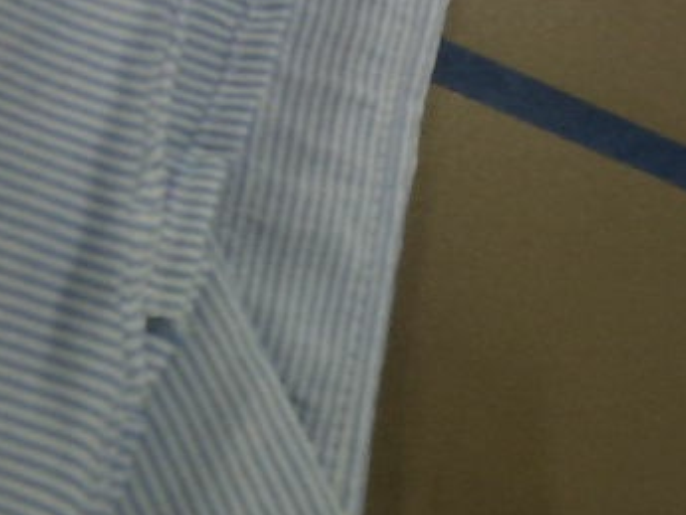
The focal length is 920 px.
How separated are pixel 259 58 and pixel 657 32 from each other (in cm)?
9.5

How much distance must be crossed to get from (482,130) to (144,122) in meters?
0.069

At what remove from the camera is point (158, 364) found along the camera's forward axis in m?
0.153

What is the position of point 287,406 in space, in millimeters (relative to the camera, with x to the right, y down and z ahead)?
(-10, 26, 161)

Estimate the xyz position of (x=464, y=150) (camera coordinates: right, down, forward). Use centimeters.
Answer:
(2.5, -2.2, 18.9)

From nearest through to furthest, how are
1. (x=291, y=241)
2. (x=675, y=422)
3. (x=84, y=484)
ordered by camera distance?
(x=84, y=484) < (x=291, y=241) < (x=675, y=422)

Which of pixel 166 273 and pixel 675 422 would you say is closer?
pixel 166 273

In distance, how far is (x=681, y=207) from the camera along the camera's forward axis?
0.205 metres

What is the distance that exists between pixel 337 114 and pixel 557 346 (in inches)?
2.65

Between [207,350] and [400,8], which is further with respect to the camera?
[400,8]

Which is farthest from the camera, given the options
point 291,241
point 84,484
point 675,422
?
point 675,422

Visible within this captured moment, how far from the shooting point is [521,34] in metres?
0.196

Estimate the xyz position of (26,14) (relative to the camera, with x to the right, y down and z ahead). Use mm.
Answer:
(-52, -40, 157)

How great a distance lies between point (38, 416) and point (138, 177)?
4.3cm

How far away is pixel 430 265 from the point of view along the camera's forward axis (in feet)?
0.604

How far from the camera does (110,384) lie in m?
0.149

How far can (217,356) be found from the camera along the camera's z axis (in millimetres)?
158

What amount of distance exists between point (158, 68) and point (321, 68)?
0.031 m

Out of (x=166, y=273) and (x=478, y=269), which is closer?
(x=166, y=273)

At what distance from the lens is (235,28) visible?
0.562 feet

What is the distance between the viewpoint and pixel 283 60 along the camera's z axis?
17.5 cm

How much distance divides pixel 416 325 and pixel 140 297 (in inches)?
2.20

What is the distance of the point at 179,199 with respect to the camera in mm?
163
